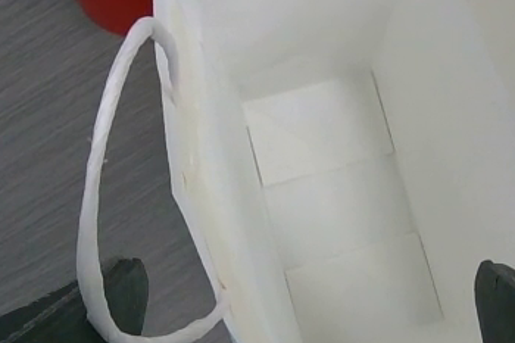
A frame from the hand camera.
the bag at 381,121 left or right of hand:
Right
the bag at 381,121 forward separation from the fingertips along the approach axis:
0.264 meters
